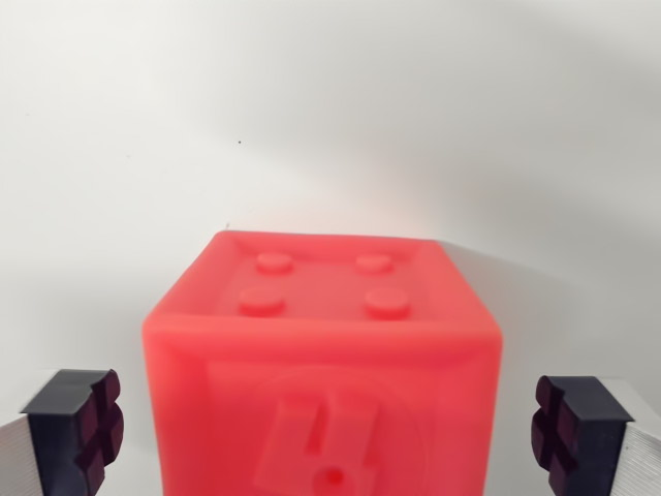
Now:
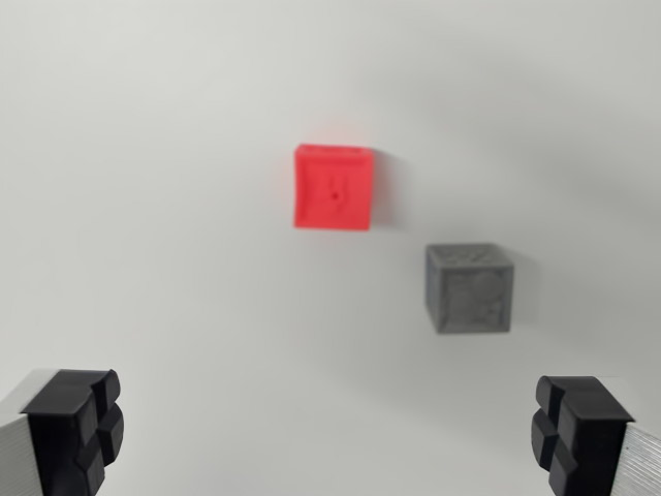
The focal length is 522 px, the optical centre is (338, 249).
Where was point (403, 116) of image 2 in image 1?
[554, 141]
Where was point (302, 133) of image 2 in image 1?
[224, 200]
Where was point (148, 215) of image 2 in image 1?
out of view
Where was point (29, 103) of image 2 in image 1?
out of view
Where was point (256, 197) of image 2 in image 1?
hidden
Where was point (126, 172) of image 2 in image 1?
out of view
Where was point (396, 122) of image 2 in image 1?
[529, 161]
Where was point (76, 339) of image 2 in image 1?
out of view
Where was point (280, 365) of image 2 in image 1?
out of view
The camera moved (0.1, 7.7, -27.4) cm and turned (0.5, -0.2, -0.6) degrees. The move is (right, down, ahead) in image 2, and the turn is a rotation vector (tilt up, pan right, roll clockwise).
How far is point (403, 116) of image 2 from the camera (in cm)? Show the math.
In image 1: (554, 141)
Lens distortion: small
Corrected for the turn = (554, 141) rotated by (-0.5, 0.2, 0.6) degrees = (557, 148)
Shift in x = 557 - 403 = 154 px
Pixels from centre = 557 - 338 = 219 px
Depth = (focal length * move right - pixels from centre * move ahead) / shift = (522 * 0.1 - 219 * (-27.4)) / 154 = (52.2 - (-6000.6)) / 154 = 6052.8 / 154 = 39.3 cm
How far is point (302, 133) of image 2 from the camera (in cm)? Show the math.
In image 1: (224, 200)
Lens distortion: small
Corrected for the turn = (224, 200) rotated by (-0.5, 0.2, 0.6) degrees = (226, 203)
Shift in x = 226 - 302 = -76 px
Pixels from centre = 226 - 338 = -112 px
Depth = (focal length * move right - pixels from centre * move ahead) / shift = (522 * 0.1 - (-112) * (-27.4)) / (-76) = (52.2 - 3068.8) / (-76) = -3016.6 / (-76) = 39.7 cm
